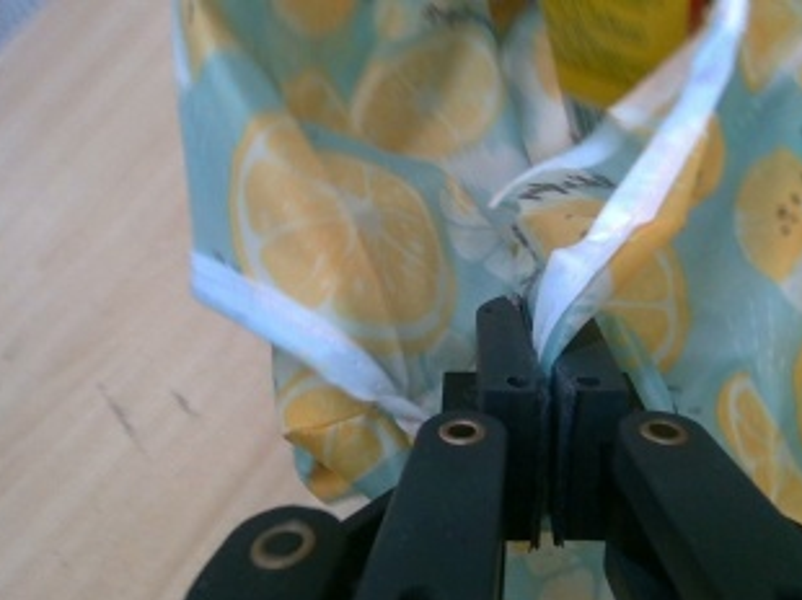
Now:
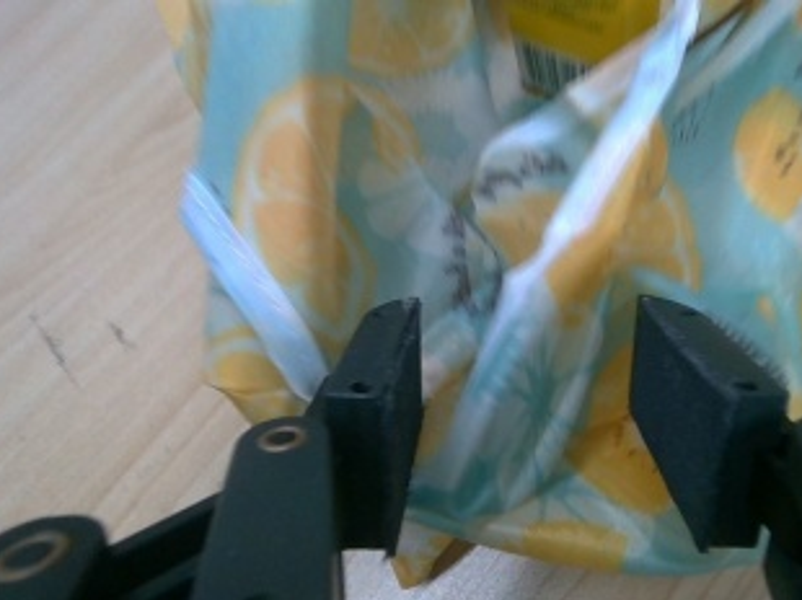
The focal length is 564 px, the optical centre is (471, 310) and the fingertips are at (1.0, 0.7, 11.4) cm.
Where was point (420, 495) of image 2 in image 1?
[516, 589]
